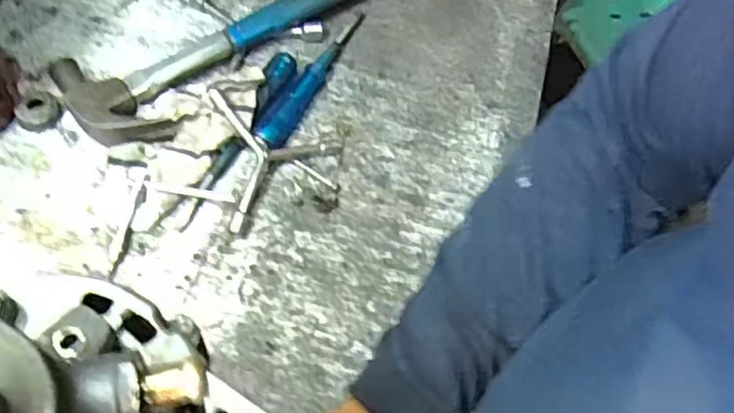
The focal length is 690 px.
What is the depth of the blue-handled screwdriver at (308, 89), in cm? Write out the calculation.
Edges: (365, 18), (260, 141)
Physical size across the line of sight ≈ 15.3 cm
Apparent size = √((365 − 260)² + (141 − 18)²) = 162 px
Depth = focal length × physical size ÷ apparent size = 690 × 15.3 ÷ 162 = 65.2 cm
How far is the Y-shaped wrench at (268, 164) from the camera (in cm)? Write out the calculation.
Edges: (232, 107), (232, 235)
Physical size across the line of sight ≈ 10.9 cm
Apparent size = 235 − 107 = 128 px
Depth = focal length × physical size ÷ apparent size = 690 × 10.9 ÷ 128 = 58.8 cm
